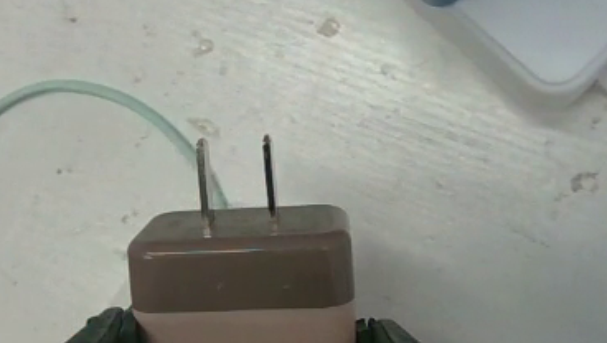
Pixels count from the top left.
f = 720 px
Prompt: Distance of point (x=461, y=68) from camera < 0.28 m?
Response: Yep

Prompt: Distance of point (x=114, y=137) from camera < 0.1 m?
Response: Nope

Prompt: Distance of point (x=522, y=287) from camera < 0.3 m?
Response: Yep

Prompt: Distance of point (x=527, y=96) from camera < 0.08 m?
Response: Nope

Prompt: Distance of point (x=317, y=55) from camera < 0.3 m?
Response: Yep

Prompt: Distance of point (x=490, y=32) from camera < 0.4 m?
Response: Yep

